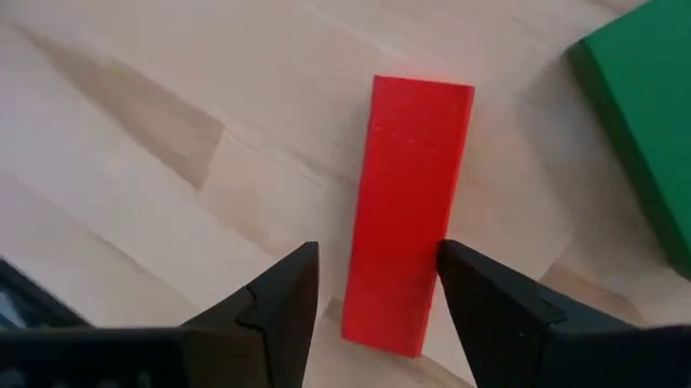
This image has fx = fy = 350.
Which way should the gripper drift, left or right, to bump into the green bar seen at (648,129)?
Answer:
Right
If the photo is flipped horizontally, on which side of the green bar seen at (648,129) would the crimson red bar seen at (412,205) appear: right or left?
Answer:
Right
